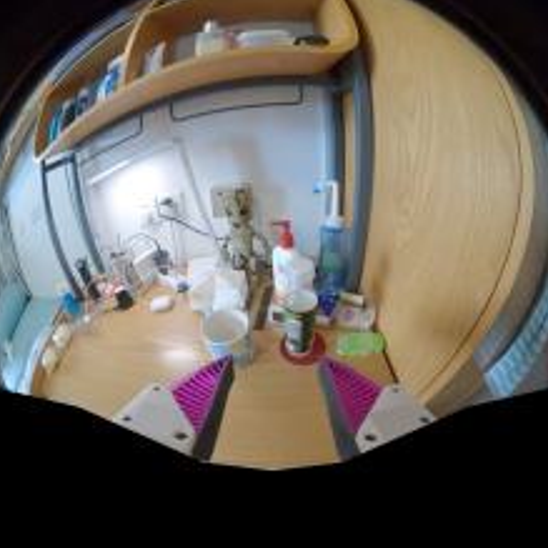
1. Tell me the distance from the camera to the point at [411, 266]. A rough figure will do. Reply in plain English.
Around 229mm.
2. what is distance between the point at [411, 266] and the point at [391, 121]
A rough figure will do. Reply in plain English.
Best guess: 193mm.
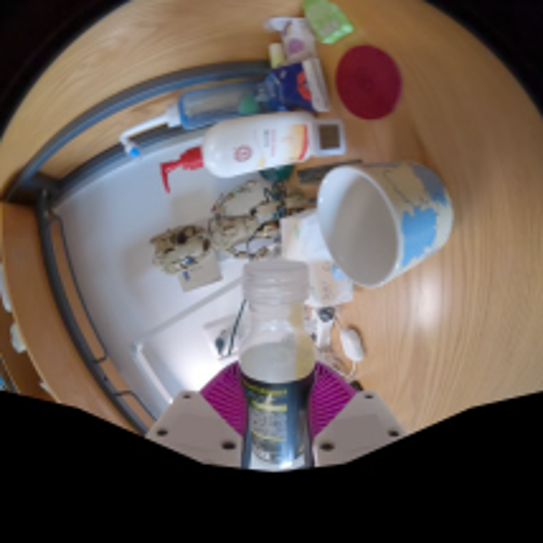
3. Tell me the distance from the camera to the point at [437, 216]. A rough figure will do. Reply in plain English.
Around 90mm.
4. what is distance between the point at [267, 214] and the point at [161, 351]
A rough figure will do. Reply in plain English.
Best guess: 332mm.
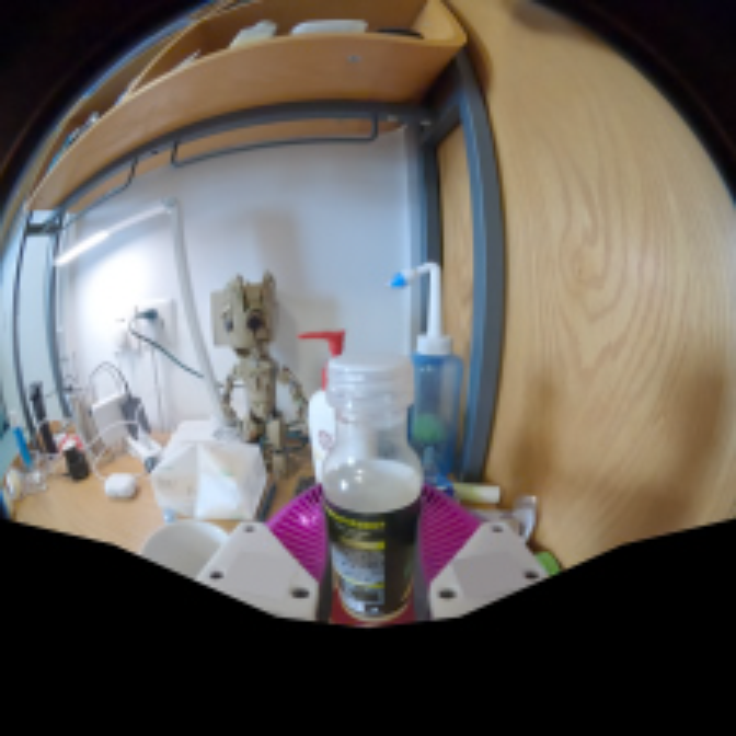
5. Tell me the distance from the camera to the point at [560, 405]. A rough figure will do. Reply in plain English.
Around 165mm.
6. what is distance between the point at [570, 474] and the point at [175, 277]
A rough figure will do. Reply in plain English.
Best guess: 495mm.
